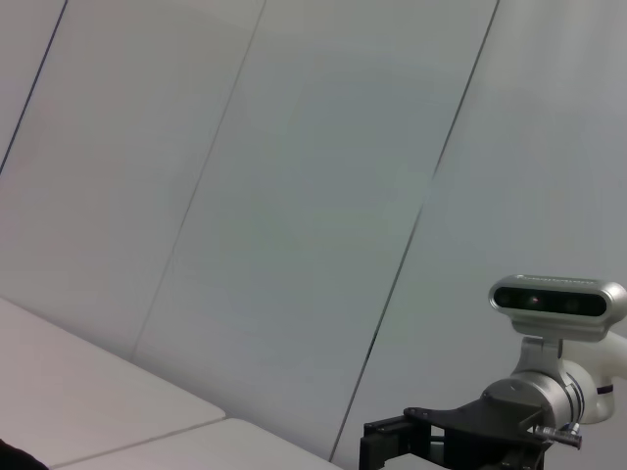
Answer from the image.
[INFO] depth at pixel [342, 80]: 94.7cm.
[INFO] viewer distance to pixel [513, 35]: 88.2cm.
[INFO] pixel [306, 324] distance from viewpoint: 91.9cm.
[INFO] pixel [186, 141] depth value: 101.1cm.
